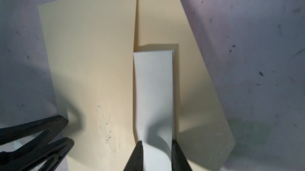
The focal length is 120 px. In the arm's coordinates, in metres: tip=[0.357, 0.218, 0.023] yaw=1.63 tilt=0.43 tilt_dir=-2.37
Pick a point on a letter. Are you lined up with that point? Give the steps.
Letter: at (153, 82)
Where the gripper would land: (155, 142)
Error right in the image ≈ -0.001 m
Error up in the image ≈ 0.048 m
Image right, in the arm's axes = (cos(yaw), sin(yaw)) = (cos(1.63), sin(1.63)) = (-0.059, 0.998)
Image up, in the arm's axes = (-sin(yaw), cos(yaw)) = (-0.998, -0.059)
Move = error right × image right + error up × image up = -0.001 × (-0.059, 0.998) + 0.048 × (-0.998, -0.059) = (-0.048, -0.004) m
Goal = tip + move = (0.357, 0.218) + (-0.048, -0.004) = (0.309, 0.214) m
Length of the move = √((-0.048)² + (-0.004)²) = 0.048 m
Lined up (within 0.02 m)? 0.048 ≥ 0.02, so no
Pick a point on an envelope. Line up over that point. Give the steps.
Envelope: at (94, 52)
Where the gripper would land: (155, 142)
Error right in the image ≈ -0.054 m
Error up in the image ≈ 0.071 m
Image right, in the arm's axes = (cos(yaw), sin(yaw)) = (cos(1.63), sin(1.63)) = (-0.059, 0.998)
Image up, in the arm's axes = (-sin(yaw), cos(yaw)) = (-0.998, -0.059)
Move = error right × image right + error up × image up = -0.054 × (-0.059, 0.998) + 0.071 × (-0.998, -0.059) = (-0.068, -0.058) m
Goal = tip + move = (0.357, 0.218) + (-0.068, -0.058) = (0.289, 0.160) m
Length of the move = √((-0.068)² + (-0.058)²) = 0.089 m
Lined up before moving (within 0.02 m)? 0.089 ≥ 0.02, so no
